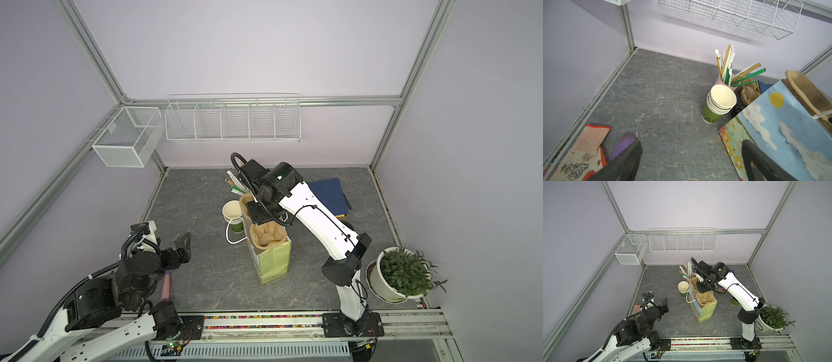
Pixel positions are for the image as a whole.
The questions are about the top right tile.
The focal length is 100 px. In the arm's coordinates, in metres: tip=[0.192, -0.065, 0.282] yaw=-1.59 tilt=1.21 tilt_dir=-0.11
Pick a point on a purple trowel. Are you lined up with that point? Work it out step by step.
Purple trowel: at (624, 141)
Spot straight below the gripper: (667, 174)
Offset right in the picture ≈ -0.139 m
Offset up in the picture ≈ 0.072 m
Picture right, in the arm's axes = (cos(yaw), sin(yaw)) = (cos(-1.59), sin(-1.59)) = (-0.019, -1.000)
Picture up, in the arm's axes = (-sin(yaw), cos(yaw)) = (1.000, -0.019)
Move = offset right · picture right + offset up · picture up = -0.139 · (-0.019, -1.000) + 0.072 · (1.000, -0.019) = (0.075, 0.138) m
Target = tip + move = (0.192, -0.065) + (0.075, 0.138) = (0.267, 0.073) m
Distance to move = √(0.075² + 0.138²) = 0.157 m
Lined up (within 0.02 m)? 0.157 ≥ 0.02, so no
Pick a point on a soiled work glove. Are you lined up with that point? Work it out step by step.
Soiled work glove: at (583, 150)
Spot straight below the gripper: (667, 174)
Offset right in the picture ≈ -0.233 m
Offset up in the picture ≈ 0.048 m
Picture right, in the arm's axes = (cos(yaw), sin(yaw)) = (cos(-1.59), sin(-1.59)) = (-0.019, -1.000)
Picture up, in the arm's axes = (-sin(yaw), cos(yaw)) = (1.000, -0.019)
Move = offset right · picture right + offset up · picture up = -0.233 · (-0.019, -1.000) + 0.048 · (1.000, -0.019) = (0.052, 0.232) m
Target = tip + move = (0.192, -0.065) + (0.052, 0.232) = (0.244, 0.167) m
Distance to move = √(0.052² + 0.232²) = 0.238 m
Lined up (within 0.02 m)? 0.238 ≥ 0.02, so no
